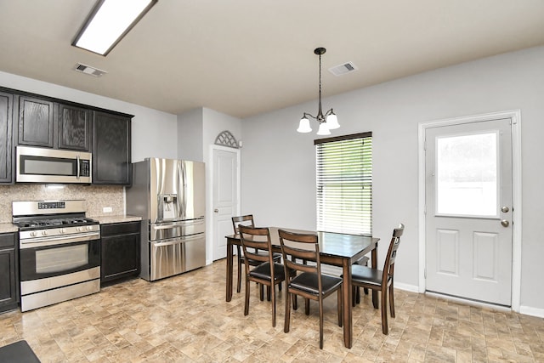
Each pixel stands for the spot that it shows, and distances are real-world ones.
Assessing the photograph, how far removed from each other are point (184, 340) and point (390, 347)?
1.77 meters

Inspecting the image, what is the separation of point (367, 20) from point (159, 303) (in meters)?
3.68

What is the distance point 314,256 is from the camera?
227 centimetres

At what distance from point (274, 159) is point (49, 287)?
3.59 meters

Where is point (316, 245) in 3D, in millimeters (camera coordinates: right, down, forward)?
(377, 538, 2246)

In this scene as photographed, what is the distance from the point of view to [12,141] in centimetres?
310

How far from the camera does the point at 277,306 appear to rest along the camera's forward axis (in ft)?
9.90

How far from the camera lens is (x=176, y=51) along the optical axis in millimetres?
2824

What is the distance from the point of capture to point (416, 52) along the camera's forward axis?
113 inches

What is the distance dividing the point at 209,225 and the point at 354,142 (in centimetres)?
285

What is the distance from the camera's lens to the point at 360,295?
3.31m

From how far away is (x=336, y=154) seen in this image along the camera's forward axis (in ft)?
13.6

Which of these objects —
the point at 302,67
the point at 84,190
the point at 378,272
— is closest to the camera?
the point at 378,272

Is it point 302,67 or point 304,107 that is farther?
point 304,107

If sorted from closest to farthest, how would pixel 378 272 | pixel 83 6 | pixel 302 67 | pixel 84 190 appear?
pixel 83 6 < pixel 378 272 < pixel 302 67 < pixel 84 190

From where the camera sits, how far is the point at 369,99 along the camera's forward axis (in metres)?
3.81

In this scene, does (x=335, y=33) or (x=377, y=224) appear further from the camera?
(x=377, y=224)

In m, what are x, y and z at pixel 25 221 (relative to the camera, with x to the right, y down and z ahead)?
(-3.07, 0.50, 3.32)

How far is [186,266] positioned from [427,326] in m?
3.34

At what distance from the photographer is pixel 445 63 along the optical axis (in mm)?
3123

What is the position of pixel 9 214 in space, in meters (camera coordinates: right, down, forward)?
(-3.28, 0.42, 3.33)

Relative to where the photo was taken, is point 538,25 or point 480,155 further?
point 480,155

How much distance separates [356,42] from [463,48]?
1166 mm
